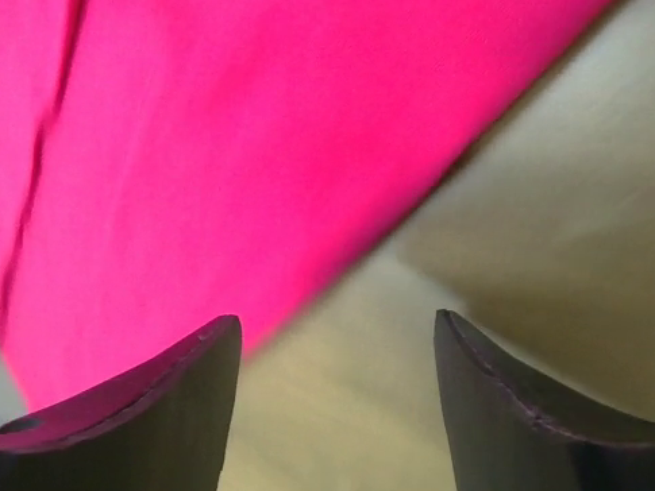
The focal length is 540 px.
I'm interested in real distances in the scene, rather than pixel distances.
[request] Please give distance of point column 70, row 62 from point column 416, row 194. Use a full sentence.
[reply] The straight-line distance between point column 70, row 62 and point column 416, row 194 is 18.2 cm.
[request] Need to know the nearer one: point column 416, row 194 or point column 273, row 211. Use a full sentence.
[reply] In the comparison between point column 416, row 194 and point column 273, row 211, the closer to the camera is point column 416, row 194.
[request] Guess how far point column 69, row 100 is from the lens. Use a full sentence.
[reply] The camera is separated from point column 69, row 100 by 25.5 cm.
[request] Estimate depth: point column 70, row 62. Use a full sentence.
[reply] The z-distance from the camera to point column 70, row 62 is 24.4 cm.
[request] Based on this photo, what's the distance between point column 273, row 211 and point column 259, row 22? Use a full sentence.
[reply] In the real scene, point column 273, row 211 and point column 259, row 22 are separated by 5.9 cm, point to point.
[request] Is point column 496, row 429 nearer the camera than point column 259, row 22 is? Yes or no?
[reply] Yes.
[request] how far away is point column 407, row 355 from the camera in this shot
Use a full sentence.
[reply] The scene depth at point column 407, row 355 is 17.2 cm.
[request] Roughly how far is point column 407, row 355 from point column 69, row 100 in the actual scene? Use a full sentence.
[reply] Point column 69, row 100 lies at a distance from point column 407, row 355 of about 19.7 cm.
